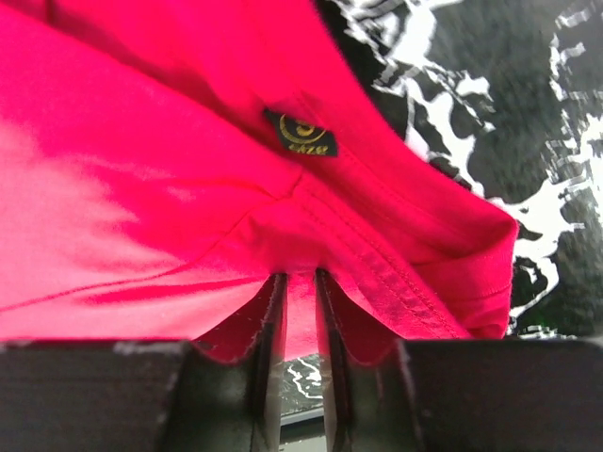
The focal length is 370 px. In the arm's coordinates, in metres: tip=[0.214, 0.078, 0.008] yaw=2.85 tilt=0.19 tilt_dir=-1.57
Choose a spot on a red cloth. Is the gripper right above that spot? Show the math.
Red cloth: pixel (155, 200)
Where the gripper would land: (300, 278)
Offset right in the image ≈ -0.050 m
Offset up in the image ≈ 0.037 m
Image right, in the arm's axes = (cos(yaw), sin(yaw)) = (cos(2.85), sin(2.85)) = (-0.958, 0.287)
Image up, in the arm's axes = (-sin(yaw), cos(yaw)) = (-0.287, -0.958)
Move = offset right * image right + offset up * image up = -0.050 * (-0.958, 0.287) + 0.037 * (-0.287, -0.958) = (0.037, -0.050) m
New position = tip + move = (0.214, 0.078) + (0.037, -0.050) = (0.251, 0.028) m
Length of the move = sqrt(0.037^2 + (-0.050)^2) = 0.062 m
Lined up (within 0.02 m)? 0.062 >= 0.02, so no
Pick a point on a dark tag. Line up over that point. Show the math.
Dark tag: pixel (300, 137)
Where the gripper would land: (300, 278)
Offset right in the image ≈ 0.001 m
Offset up in the image ≈ 0.061 m
Image right, in the arm's axes = (cos(yaw), sin(yaw)) = (cos(2.85), sin(2.85)) = (-0.958, 0.287)
Image up, in the arm's axes = (-sin(yaw), cos(yaw)) = (-0.287, -0.958)
Move = offset right * image right + offset up * image up = 0.001 * (-0.958, 0.287) + 0.061 * (-0.287, -0.958) = (-0.018, -0.058) m
New position = tip + move = (0.214, 0.078) + (-0.018, -0.058) = (0.196, 0.020) m
Length of the move = sqrt((-0.018)^2 + (-0.058)^2) = 0.061 m
Lined up before moving (within 0.02 m)? 0.061 >= 0.02, so no
